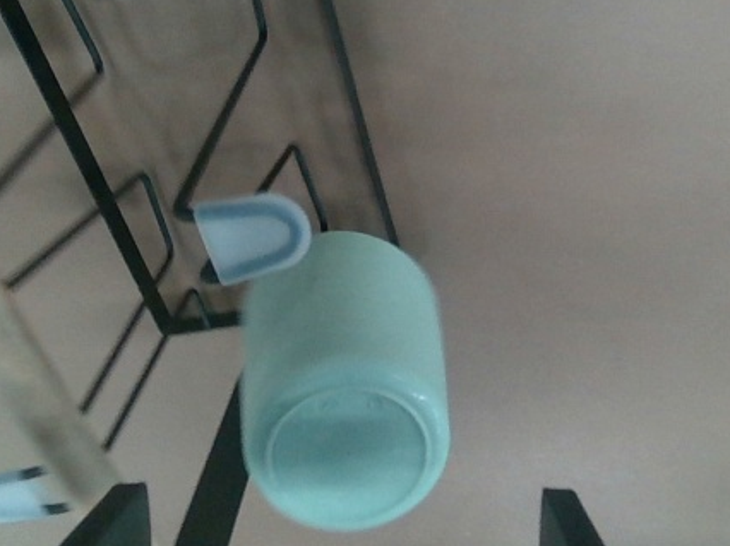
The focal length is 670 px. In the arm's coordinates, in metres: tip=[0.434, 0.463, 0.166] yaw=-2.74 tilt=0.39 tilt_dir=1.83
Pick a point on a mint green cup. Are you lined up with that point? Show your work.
Mint green cup: at (347, 437)
Going straight down, the gripper lands at: (365, 391)
Offset right in the picture ≈ -0.006 m
Offset up in the picture ≈ -0.017 m
Picture right, in the arm's axes = (cos(yaw), sin(yaw)) = (cos(-2.74), sin(-2.74)) = (-0.920, -0.391)
Picture up, in the arm's axes = (-sin(yaw), cos(yaw)) = (0.391, -0.920)
Move = offset right × picture right + offset up × picture up = -0.006 × (-0.920, -0.391) + (-0.017) × (0.391, -0.920) = (-0.001, 0.018) m
Target = tip + move = (0.434, 0.463) + (-0.001, 0.018) = (0.433, 0.481) m
Length of the move = √((-0.001)² + 0.018²) = 0.018 m
Lined up (within 0.02 m)? 0.018 < 0.02, so yes
